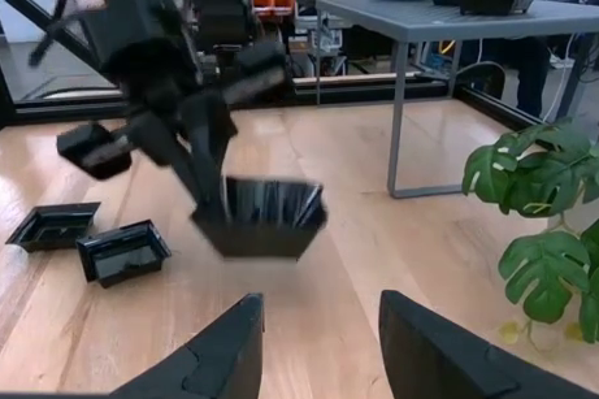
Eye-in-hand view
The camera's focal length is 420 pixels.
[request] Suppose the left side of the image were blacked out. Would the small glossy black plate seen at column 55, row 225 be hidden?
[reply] Yes
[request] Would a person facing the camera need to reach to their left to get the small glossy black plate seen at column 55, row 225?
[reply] No
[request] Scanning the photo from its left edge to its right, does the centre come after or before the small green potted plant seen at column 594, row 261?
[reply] Before
